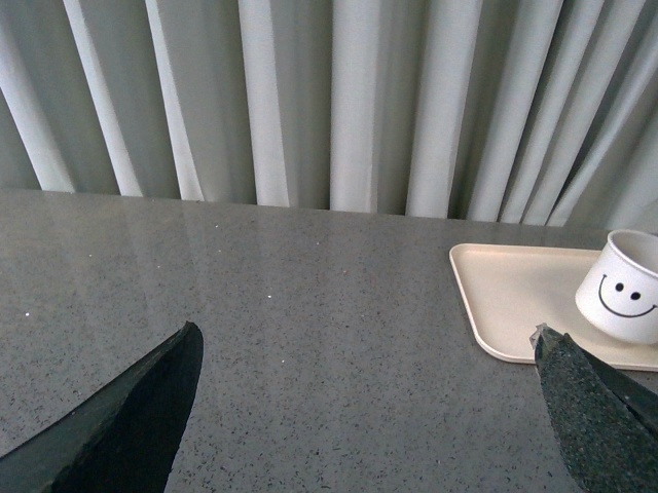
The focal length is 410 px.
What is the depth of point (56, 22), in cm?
60.2
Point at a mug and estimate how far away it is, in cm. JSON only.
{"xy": [615, 266], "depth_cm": 39.9}
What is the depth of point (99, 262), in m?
0.556
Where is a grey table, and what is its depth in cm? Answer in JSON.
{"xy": [308, 289], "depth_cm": 51.2}
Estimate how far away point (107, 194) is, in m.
0.763
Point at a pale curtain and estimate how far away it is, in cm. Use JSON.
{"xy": [340, 102], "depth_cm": 60.4}
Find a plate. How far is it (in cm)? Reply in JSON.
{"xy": [504, 299], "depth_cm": 50.3}
